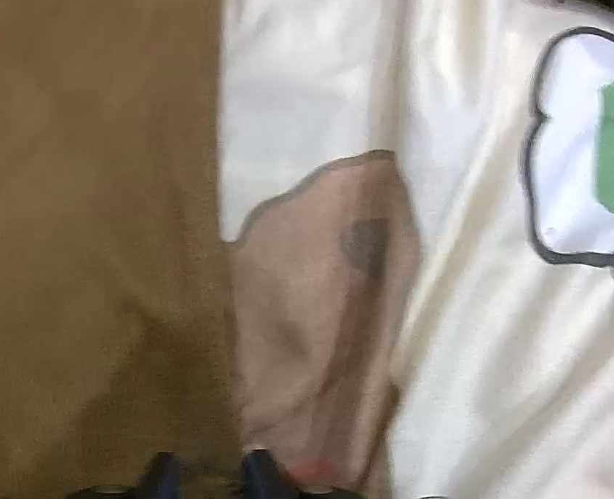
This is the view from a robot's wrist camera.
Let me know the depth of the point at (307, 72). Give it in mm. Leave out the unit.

191

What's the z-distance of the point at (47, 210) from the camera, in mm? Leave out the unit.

196

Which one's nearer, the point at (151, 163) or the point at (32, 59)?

point at (151, 163)

